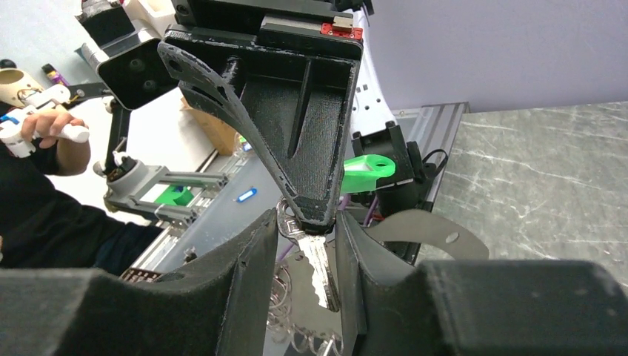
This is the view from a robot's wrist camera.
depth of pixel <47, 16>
~196.5 centimetres.
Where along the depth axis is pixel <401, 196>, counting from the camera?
~46.5 centimetres.
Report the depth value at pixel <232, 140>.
~277.4 centimetres.
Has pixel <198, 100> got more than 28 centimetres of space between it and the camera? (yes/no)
No.
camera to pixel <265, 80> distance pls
~16.6 centimetres.
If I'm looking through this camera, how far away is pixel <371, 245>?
~9.7 centimetres.
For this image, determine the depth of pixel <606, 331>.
~2.9 centimetres.
